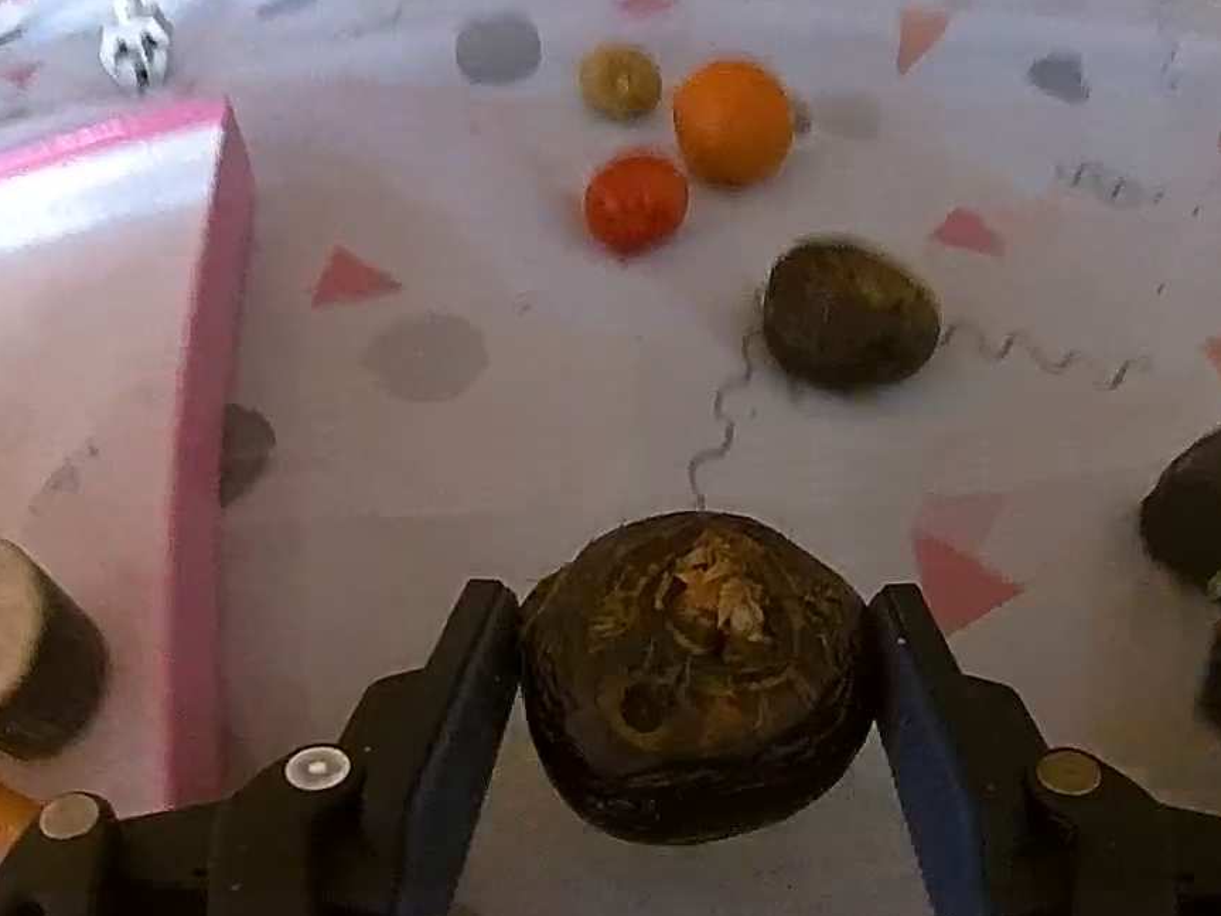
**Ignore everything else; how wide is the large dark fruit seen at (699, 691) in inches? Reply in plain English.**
Something like 1.7 inches.

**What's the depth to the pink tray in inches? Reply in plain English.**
7.3 inches or so.

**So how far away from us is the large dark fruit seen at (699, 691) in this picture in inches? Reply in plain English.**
Its depth is about 3.9 inches.

